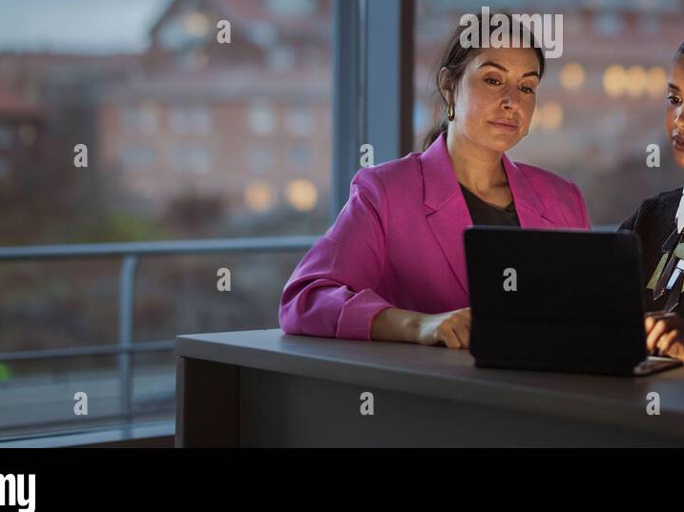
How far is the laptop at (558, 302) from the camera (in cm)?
165.0
